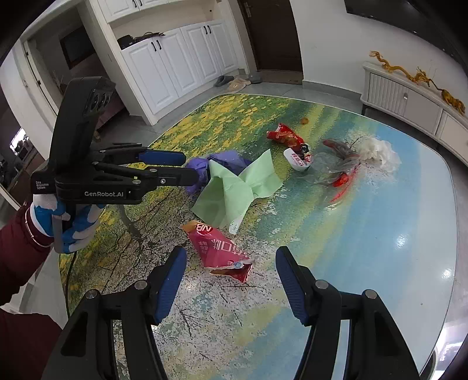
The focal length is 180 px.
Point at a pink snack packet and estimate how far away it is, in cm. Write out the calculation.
Pixel: (219, 248)
Opposite edges: (185, 224), (246, 280)
Size in pixels = √((246 - 185)² + (280 - 224)²) = 83 px
Actual size ≈ 7.3 cm
Distance = focal length × actual size / size in pixels = 180 × 7.3 / 83 = 15.8 cm
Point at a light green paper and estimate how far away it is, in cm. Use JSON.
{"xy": [234, 190], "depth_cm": 16.8}
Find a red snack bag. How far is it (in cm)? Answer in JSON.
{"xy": [283, 135], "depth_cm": 22.2}
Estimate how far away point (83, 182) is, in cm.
10.3
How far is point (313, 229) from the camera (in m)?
0.162
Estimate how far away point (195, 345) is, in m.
0.124
